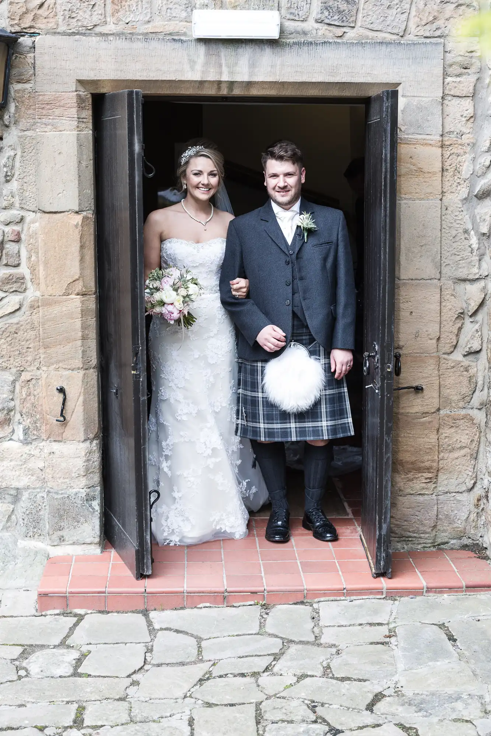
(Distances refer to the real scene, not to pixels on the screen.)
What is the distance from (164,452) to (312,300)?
3.39 ft

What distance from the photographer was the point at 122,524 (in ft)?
12.0

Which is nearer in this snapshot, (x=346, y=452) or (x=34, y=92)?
(x=34, y=92)

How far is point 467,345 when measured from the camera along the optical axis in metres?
3.77

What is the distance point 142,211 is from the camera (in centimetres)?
321

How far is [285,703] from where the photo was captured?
8.90 ft

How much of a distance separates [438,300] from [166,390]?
1.36 m

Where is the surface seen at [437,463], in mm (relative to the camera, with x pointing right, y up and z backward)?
(920, -458, -3830)

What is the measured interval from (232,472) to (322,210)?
1354 millimetres

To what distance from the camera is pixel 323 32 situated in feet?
11.4

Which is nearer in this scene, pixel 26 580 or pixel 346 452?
pixel 26 580

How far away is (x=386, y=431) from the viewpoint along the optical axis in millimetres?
3393

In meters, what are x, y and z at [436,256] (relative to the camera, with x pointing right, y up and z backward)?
(0.87, 0.51, -3.66)

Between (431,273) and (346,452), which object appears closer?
(431,273)

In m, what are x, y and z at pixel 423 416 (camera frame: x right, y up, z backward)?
(0.84, -0.23, -3.78)

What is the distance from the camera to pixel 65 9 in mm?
3414

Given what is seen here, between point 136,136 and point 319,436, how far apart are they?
1605 millimetres

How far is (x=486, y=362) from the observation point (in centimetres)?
377

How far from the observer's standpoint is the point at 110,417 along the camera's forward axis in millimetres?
3750

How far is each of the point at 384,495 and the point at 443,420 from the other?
0.57m

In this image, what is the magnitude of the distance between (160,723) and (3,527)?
1504mm
